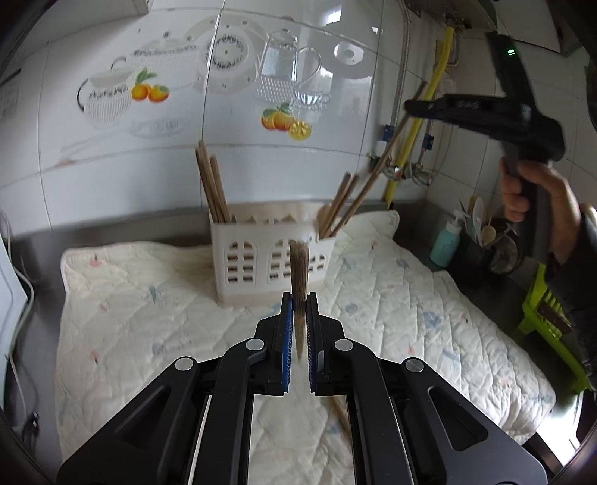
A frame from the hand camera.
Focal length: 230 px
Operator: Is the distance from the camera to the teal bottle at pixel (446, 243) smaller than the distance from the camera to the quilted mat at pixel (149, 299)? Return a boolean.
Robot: false
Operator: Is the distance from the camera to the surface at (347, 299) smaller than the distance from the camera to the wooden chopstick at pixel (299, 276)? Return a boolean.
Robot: false
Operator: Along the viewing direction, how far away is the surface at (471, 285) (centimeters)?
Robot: The depth is 48.2 centimeters.
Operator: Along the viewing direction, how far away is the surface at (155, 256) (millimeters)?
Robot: It's 339 millimeters away.
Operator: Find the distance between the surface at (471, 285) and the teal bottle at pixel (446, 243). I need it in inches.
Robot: About 5.4 inches.
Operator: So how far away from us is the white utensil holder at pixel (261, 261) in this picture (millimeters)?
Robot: Somewhere near 318 millimeters.
